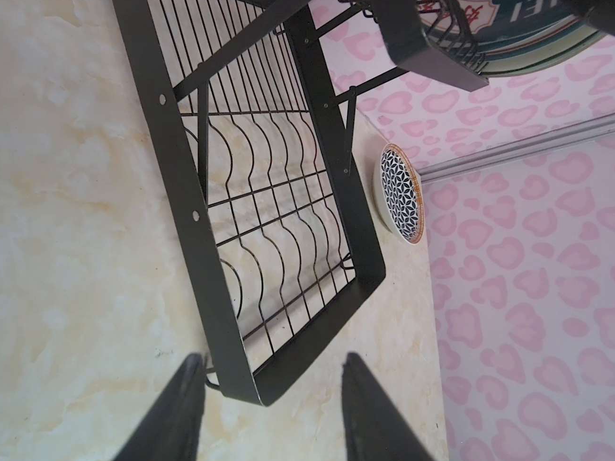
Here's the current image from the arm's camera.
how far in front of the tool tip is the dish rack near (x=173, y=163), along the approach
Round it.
19 cm
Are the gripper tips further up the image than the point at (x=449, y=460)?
yes
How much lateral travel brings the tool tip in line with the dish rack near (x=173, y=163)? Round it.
8 cm left
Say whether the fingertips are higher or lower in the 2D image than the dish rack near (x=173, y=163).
lower
